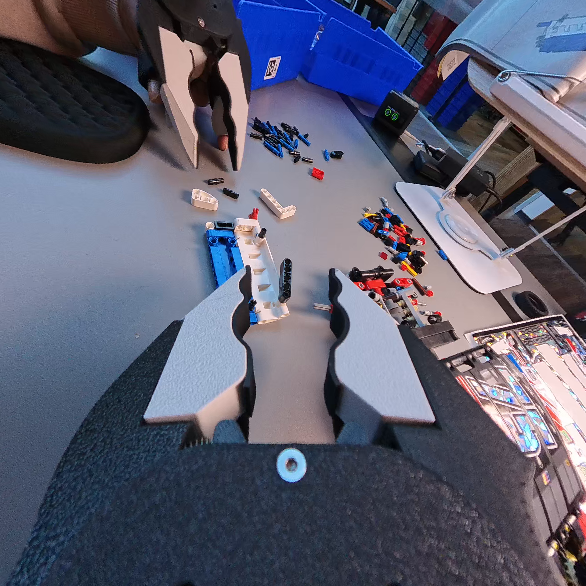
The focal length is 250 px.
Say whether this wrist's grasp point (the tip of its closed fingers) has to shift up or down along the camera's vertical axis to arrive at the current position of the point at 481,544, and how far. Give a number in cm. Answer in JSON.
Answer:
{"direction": "down", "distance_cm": 5.6}

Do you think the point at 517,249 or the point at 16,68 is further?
the point at 517,249

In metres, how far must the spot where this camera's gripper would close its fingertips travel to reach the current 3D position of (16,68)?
0.294

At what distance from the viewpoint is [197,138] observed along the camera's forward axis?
22.6cm

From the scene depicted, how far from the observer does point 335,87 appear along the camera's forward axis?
0.554m

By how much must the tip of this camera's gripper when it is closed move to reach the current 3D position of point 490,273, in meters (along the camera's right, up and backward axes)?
(0.298, 0.015, -0.219)

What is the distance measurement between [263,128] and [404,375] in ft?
1.229

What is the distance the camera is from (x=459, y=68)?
377.7 cm

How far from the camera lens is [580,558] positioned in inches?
5.02

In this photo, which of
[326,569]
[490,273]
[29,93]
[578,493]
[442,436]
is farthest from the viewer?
[490,273]

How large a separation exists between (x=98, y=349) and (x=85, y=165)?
164 millimetres

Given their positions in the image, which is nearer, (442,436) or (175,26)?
(442,436)

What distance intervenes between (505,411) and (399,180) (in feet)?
1.331

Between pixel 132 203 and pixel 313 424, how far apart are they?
0.223m

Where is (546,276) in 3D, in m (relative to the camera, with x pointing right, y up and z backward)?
(2.388, 0.157, -2.317)

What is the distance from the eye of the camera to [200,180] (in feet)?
0.816

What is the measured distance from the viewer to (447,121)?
3964 millimetres

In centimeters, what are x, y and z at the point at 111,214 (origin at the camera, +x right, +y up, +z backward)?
(-14.2, 6.1, -19.2)

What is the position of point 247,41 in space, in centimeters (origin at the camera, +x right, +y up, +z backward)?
(-5.7, 31.9, -31.1)

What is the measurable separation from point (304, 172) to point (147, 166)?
0.188 m

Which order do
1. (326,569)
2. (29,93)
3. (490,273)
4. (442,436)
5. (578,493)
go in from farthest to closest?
(490,273) → (29,93) → (578,493) → (442,436) → (326,569)

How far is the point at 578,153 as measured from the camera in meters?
0.255

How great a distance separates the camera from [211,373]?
0.073 meters

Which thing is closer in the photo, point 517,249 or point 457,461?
point 457,461

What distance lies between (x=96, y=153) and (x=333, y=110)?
45.6cm

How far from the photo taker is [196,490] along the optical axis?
0.046 m

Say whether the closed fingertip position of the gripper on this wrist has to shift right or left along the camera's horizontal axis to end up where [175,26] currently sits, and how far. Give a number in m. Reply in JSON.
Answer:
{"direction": "left", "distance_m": 0.101}
